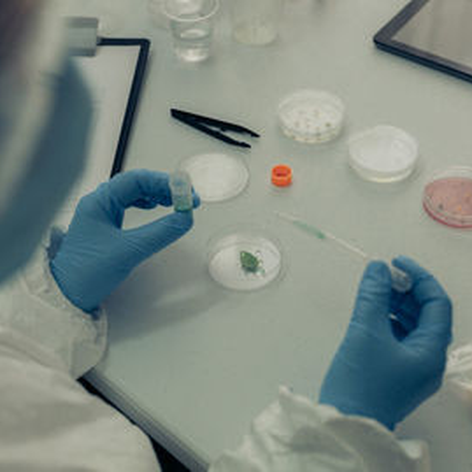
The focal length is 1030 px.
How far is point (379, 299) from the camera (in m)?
0.761
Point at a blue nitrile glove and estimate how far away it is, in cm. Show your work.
Location: (390, 346)
Opposite edges: (364, 414), (421, 269)
Span in the image = √((421 - 364)² + (414 - 269)²) = 156 px
Real span ≈ 11.3 cm
Depth = focal length · real span / span in the image = 1030 · 11.3 / 156 = 74.6 cm
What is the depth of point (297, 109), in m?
0.981
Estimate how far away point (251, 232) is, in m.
0.878
